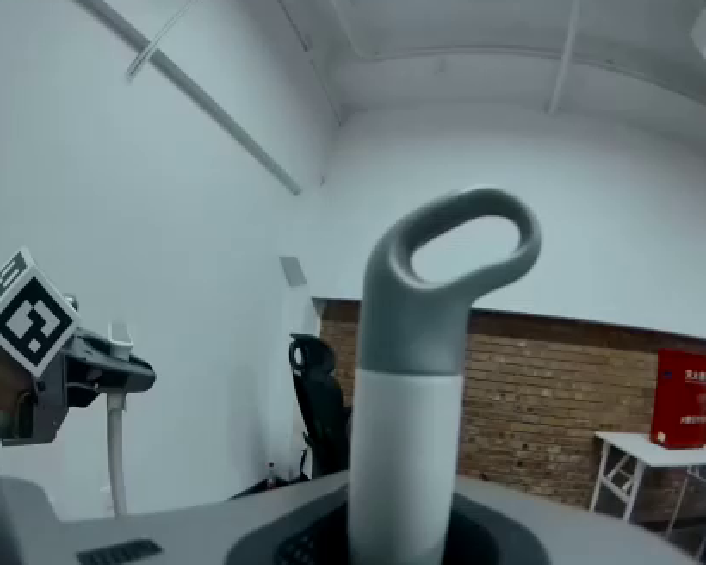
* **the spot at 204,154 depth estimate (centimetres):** 118
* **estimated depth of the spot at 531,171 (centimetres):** 150
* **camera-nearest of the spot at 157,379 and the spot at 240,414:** spot at 157,379
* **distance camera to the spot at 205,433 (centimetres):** 114
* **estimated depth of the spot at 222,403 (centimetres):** 127
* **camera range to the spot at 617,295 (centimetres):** 108
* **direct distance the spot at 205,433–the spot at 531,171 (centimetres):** 250
